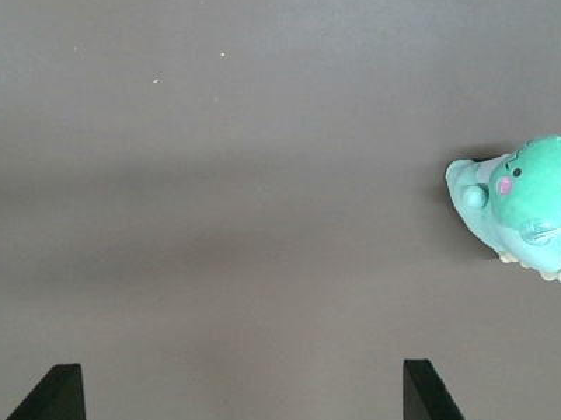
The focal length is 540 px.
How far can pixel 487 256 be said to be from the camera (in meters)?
0.656

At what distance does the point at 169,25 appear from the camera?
595mm

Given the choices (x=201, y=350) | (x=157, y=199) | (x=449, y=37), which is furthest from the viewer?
(x=201, y=350)

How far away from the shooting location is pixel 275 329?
68.5 cm

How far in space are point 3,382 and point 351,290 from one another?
0.462m

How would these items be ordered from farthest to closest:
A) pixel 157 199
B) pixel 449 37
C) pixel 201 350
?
pixel 201 350 > pixel 157 199 > pixel 449 37

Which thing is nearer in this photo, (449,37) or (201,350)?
(449,37)

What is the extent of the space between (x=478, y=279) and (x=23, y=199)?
55.8 centimetres

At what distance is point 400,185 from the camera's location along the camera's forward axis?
0.636m

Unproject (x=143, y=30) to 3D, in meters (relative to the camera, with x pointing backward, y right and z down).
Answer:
(-0.596, -0.154, -0.203)

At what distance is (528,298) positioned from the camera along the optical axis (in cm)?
66.9

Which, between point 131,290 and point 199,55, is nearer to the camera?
point 199,55

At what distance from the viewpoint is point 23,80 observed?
2.009 feet

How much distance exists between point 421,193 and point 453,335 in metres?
0.187

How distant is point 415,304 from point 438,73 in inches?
10.99

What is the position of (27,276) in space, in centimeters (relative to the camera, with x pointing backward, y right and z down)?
(-67.3, -31.2, 8.2)

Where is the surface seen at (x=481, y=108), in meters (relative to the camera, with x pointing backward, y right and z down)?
(-0.612, 0.230, -0.116)

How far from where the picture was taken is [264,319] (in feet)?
2.237

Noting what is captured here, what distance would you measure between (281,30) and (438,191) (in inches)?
10.24

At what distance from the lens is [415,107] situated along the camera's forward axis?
61.3 centimetres

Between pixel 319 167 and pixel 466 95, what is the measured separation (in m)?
0.186

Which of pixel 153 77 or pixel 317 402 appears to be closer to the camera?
pixel 153 77

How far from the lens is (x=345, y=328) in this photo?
683mm
